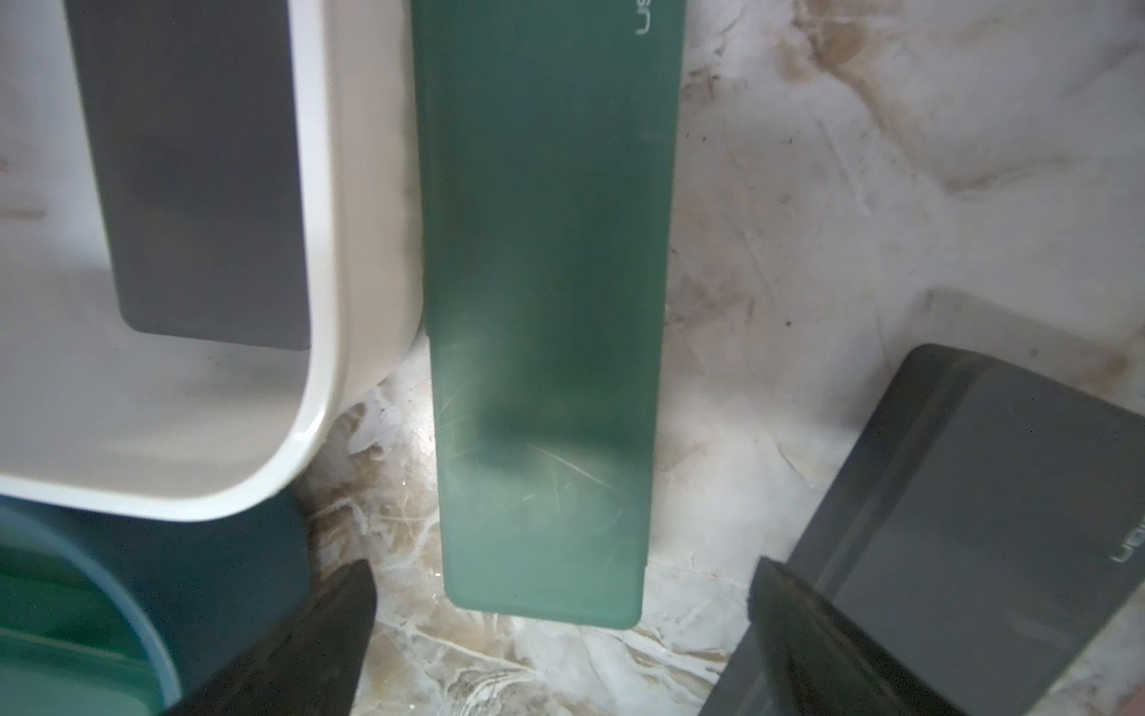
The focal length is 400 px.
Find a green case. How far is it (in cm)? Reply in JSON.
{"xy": [546, 83], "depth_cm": 10.0}
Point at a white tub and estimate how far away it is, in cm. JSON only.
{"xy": [149, 426], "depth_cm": 12.2}
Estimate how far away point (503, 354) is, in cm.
11.7
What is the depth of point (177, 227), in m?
0.118
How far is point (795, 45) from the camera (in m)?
0.115
